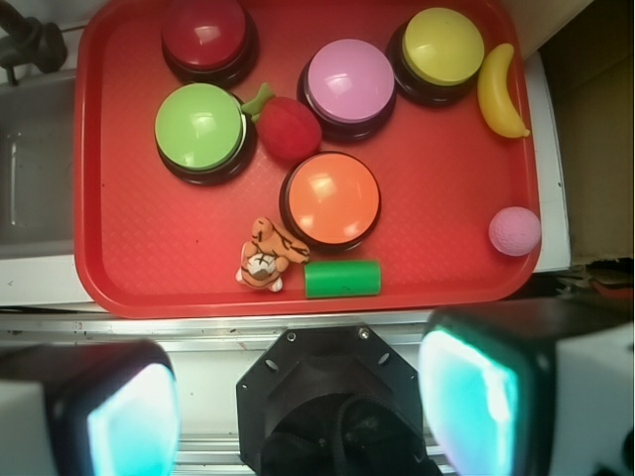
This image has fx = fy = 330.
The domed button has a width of 7.6 centimeters.
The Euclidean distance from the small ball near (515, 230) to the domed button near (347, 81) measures 18.8 centimeters.
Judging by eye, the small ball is 26.6 centimeters from the camera.
